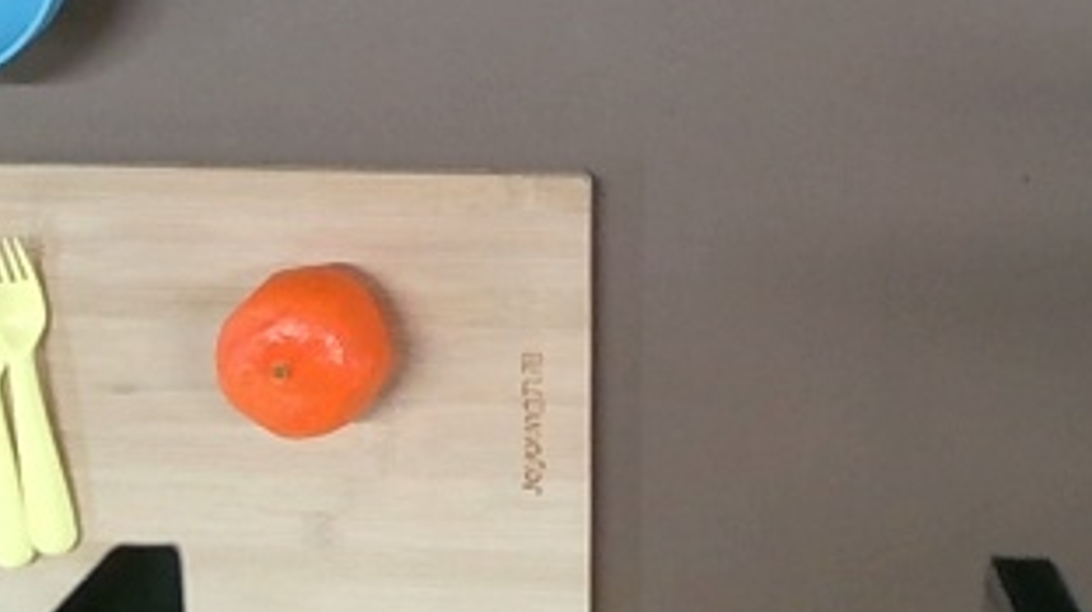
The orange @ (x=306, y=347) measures 7.6 cm across.
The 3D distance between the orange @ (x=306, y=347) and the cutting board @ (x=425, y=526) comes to 12.5 cm.
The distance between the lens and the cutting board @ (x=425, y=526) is 65.2 cm.
